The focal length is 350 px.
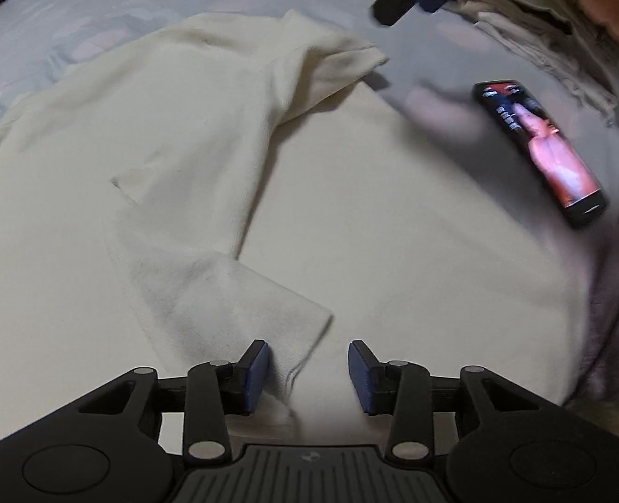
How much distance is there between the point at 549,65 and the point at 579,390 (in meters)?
0.360

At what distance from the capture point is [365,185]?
20.5 cm

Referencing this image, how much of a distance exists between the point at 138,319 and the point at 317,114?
17.2cm

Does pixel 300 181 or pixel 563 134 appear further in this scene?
pixel 563 134

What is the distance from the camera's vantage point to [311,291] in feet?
0.566

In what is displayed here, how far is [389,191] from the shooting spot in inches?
8.04

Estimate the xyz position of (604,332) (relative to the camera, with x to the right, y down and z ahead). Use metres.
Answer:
(0.208, 0.054, 0.174)

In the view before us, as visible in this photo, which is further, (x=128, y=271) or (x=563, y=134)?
(x=563, y=134)

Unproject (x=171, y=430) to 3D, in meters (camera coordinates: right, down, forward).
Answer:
(-0.064, 0.082, 0.136)

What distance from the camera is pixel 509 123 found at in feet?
0.790

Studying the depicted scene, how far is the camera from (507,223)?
200 millimetres

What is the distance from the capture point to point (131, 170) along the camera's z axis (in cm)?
19.7

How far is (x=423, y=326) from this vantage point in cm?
16.7

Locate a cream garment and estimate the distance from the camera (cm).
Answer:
[378,235], 19.0 cm

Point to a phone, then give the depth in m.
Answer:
(540, 147), 0.233 m

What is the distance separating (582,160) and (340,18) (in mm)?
289

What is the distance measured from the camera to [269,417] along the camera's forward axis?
0.462ft

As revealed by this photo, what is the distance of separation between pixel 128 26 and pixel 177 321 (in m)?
0.402
